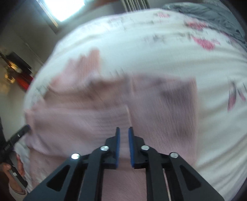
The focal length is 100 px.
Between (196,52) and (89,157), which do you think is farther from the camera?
(196,52)

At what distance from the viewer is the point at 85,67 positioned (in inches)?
8.97

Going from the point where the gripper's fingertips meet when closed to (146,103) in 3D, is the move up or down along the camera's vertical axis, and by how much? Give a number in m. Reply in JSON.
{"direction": "up", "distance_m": 0.038}

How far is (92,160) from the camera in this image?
6.3 centimetres

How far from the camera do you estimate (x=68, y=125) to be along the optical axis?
0.615 feet

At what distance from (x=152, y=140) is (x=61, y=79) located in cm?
27.7

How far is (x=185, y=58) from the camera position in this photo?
0.166 meters

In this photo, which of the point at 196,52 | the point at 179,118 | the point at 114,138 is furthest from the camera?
the point at 196,52

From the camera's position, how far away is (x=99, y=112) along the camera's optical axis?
0.187 meters

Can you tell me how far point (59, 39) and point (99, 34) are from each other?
1.734 meters

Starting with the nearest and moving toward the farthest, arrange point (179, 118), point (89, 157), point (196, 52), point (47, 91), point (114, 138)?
1. point (89, 157)
2. point (114, 138)
3. point (179, 118)
4. point (196, 52)
5. point (47, 91)

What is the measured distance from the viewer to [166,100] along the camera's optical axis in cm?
15.3

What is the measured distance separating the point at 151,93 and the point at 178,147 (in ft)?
0.345

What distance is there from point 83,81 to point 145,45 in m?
0.197

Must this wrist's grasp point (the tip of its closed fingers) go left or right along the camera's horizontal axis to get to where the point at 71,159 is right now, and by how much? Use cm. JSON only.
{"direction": "left", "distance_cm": 4.4}

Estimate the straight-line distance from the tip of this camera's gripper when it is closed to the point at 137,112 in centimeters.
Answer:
4.7

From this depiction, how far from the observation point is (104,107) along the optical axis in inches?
7.40

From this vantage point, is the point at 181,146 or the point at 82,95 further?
the point at 82,95

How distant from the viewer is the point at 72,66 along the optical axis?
10.07 inches

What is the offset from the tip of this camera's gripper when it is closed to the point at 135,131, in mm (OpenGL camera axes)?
(19, -8, -23)

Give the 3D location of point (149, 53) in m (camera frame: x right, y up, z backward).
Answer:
(0.065, 0.130, -0.208)

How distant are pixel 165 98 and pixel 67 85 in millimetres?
232

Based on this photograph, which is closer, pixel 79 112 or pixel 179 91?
pixel 179 91

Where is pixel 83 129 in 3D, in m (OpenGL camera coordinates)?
(-0.082, -0.051, -0.179)

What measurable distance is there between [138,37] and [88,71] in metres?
0.205

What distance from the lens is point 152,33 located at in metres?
0.256

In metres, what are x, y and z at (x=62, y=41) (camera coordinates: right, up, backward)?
(-0.540, 0.559, -0.571)
